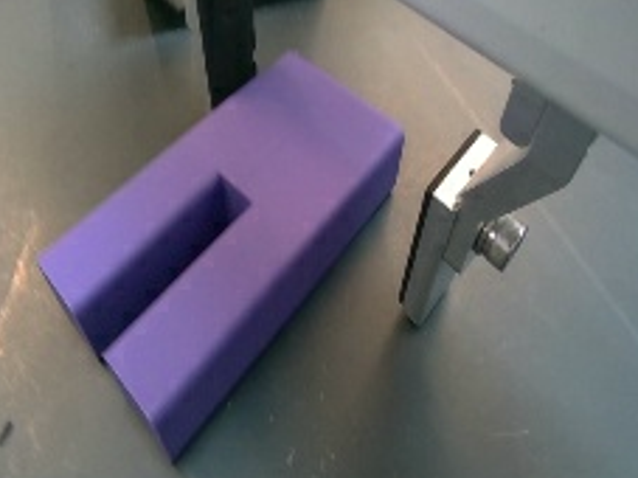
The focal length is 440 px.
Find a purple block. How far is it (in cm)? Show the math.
Position in the image: (240, 181)
Endpoints: (105, 361), (331, 81)
Size in the image = √((331 − 105)² + (361 − 81)²) = 360 px
True size ≈ 10.1 cm
Depth = focal length × true size / size in the image = 440 × 10.1 / 360 = 12.3 cm
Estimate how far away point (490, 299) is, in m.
0.134
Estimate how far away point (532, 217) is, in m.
0.150
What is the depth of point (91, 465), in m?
0.110
